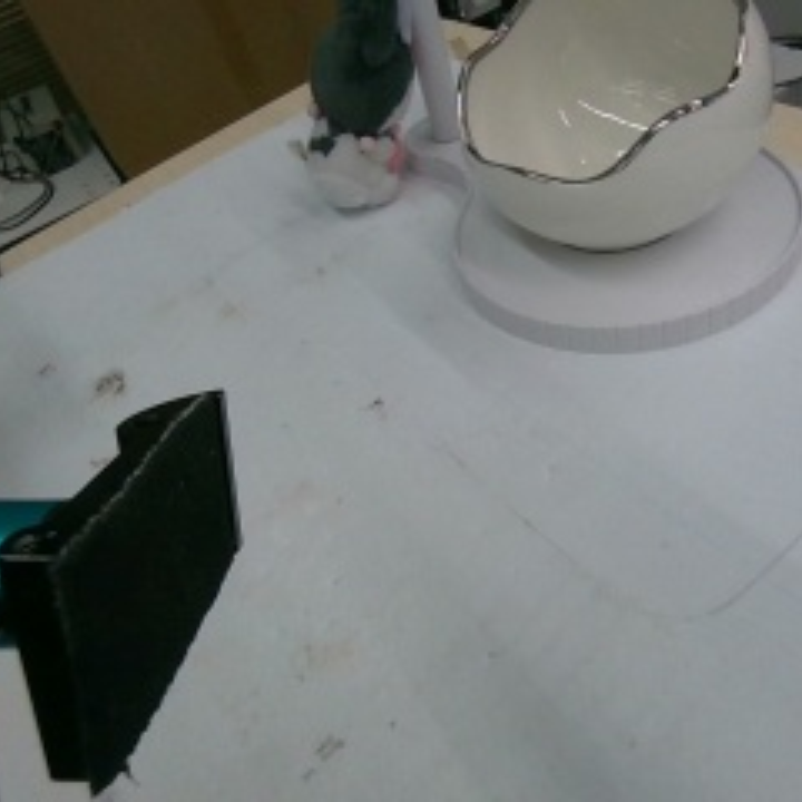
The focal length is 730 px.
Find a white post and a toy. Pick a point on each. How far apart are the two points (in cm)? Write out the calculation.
White post: at (429, 48), depth ≈ 40.8 cm
Toy: at (362, 68), depth ≈ 37.5 cm
Gap across the image ≈ 4.3 cm
Depth gap = 40.8 - 37.5 = 3.3 cm
Total distance = sqrt(gap across the image^2 + depth gap^2) = sqrt(4.3^2 + 3.3^2) = 5.4 cm
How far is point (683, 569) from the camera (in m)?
0.24
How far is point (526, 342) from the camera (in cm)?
32.9
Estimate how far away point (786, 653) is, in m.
0.22
